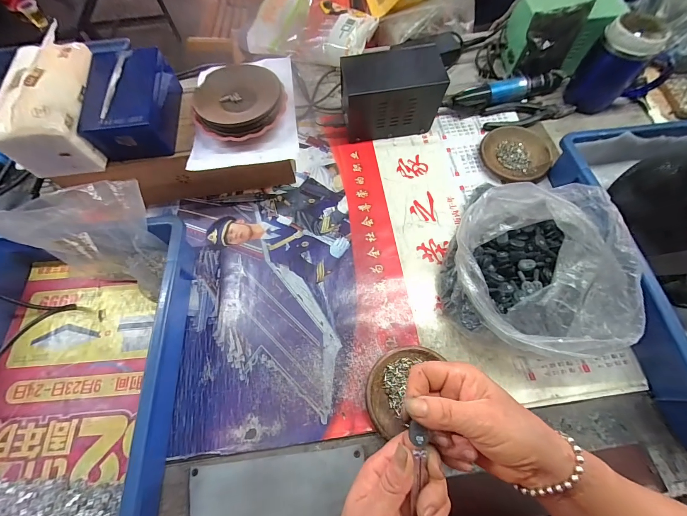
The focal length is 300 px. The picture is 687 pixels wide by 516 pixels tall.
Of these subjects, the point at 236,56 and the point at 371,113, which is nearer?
the point at 371,113

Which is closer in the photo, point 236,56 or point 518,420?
point 518,420

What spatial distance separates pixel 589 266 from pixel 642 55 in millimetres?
360

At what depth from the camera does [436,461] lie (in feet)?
0.754

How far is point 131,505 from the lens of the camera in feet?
0.926

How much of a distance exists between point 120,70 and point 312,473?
1.842ft

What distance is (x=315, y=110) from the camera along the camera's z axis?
57.0 centimetres

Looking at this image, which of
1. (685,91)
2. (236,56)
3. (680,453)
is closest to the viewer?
(680,453)

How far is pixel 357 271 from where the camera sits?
1.482 ft

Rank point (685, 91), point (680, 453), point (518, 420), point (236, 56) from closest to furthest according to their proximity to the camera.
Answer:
point (518, 420), point (680, 453), point (685, 91), point (236, 56)

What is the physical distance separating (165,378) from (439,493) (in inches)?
12.16

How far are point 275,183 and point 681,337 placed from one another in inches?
22.14

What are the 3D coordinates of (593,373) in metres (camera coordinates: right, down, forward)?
(0.317, 0.146, 0.378)

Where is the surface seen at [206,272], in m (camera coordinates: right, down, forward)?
(-0.210, 0.023, 0.459)

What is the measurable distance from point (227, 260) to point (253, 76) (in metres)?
0.270

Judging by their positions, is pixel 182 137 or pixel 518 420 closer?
pixel 518 420

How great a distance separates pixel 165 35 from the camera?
5.118 feet

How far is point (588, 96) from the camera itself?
51.1cm

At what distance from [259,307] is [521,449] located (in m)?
0.337

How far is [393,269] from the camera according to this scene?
1.479 feet

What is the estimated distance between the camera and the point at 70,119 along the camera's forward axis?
0.363 meters

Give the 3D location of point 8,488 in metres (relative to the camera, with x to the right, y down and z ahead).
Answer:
(-0.360, 0.247, 0.321)

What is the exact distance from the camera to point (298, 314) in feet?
1.404
